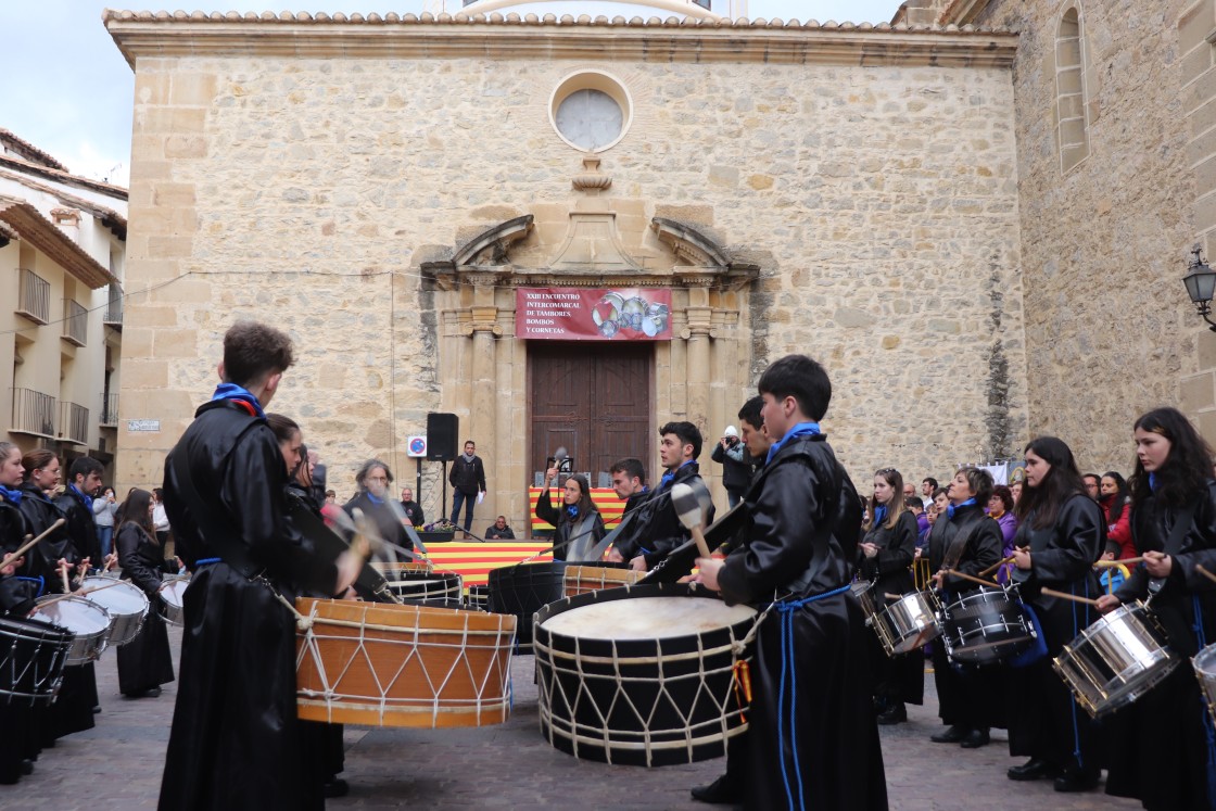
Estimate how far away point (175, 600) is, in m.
8.242
